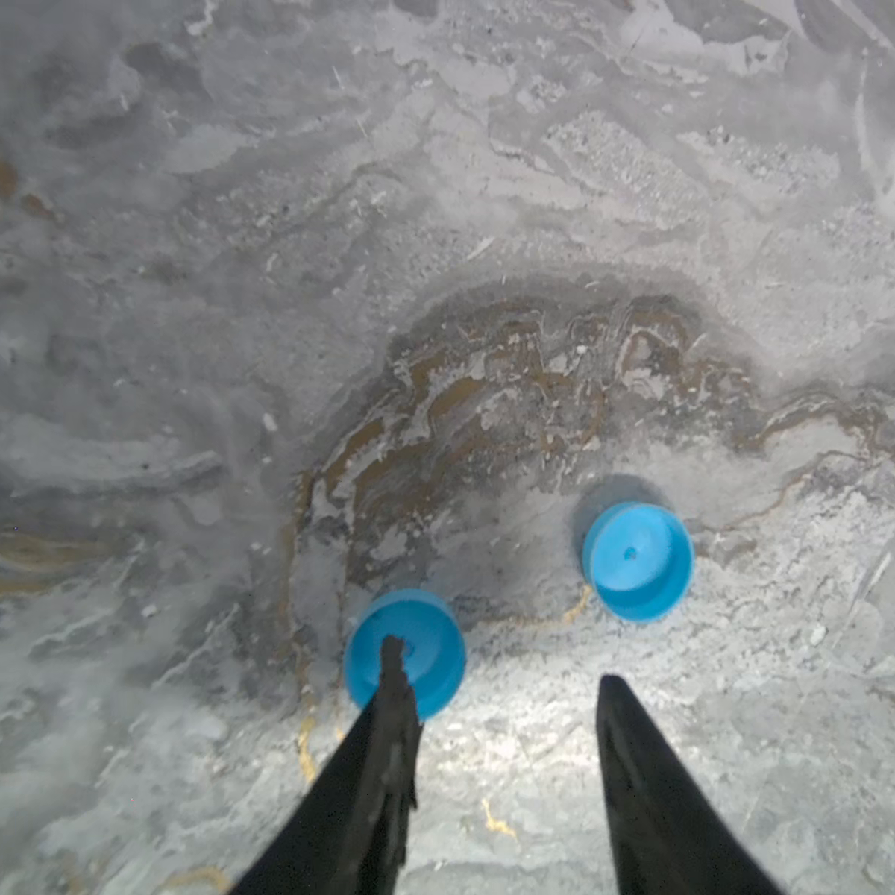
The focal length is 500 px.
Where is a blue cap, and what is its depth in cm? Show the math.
Pixel: (638, 554)
Edges: (604, 512), (674, 605)
Size in the image = √((674 - 604)² + (605 - 512)²) = 116 px
Real size ≈ 2.8 cm
Distance from the camera = focal length · real size / size in the image = 500 · 2.8 / 116 = 12.1 cm
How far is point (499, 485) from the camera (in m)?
0.121
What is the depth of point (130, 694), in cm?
10.7
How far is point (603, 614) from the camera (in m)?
0.126
